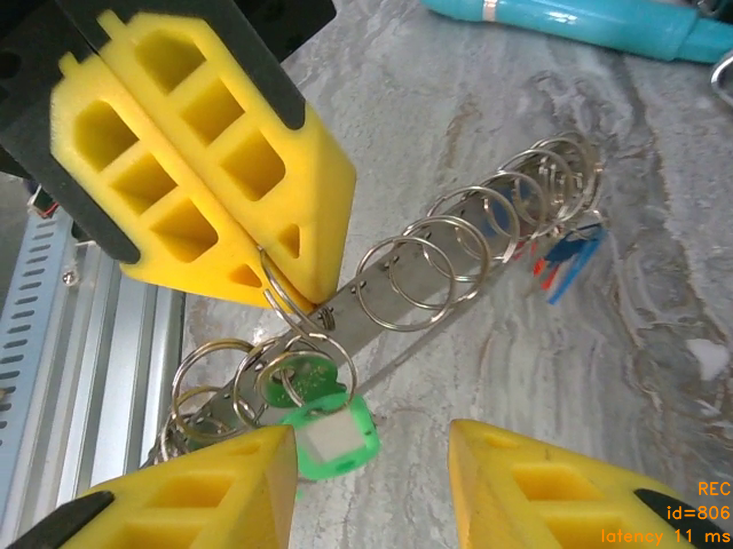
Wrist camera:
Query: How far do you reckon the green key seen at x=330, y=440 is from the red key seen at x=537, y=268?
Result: roughly 7.5 inches
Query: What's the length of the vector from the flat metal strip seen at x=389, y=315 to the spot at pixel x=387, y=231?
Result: About 7.6 inches, straight-line.
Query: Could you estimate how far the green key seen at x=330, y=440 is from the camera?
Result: 4.2 inches from the camera.
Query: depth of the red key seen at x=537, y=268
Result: Around 10.2 inches.
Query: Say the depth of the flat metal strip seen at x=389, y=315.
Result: I'd estimate 4.1 inches.
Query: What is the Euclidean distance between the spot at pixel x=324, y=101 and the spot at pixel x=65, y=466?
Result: roughly 12.0 inches
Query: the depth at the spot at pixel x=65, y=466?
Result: The spot at pixel x=65, y=466 sits about 10.2 inches away.
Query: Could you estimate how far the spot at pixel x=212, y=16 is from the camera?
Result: The spot at pixel x=212, y=16 sits about 3.2 inches away.
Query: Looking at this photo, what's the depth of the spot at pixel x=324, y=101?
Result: About 14.1 inches.
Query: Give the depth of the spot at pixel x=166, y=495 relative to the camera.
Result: 2.7 inches, roughly.
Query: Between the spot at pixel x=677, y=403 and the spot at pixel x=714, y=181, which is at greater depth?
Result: It's the spot at pixel x=714, y=181.
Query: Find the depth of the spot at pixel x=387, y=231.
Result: The camera is 11.6 inches from the spot at pixel x=387, y=231.
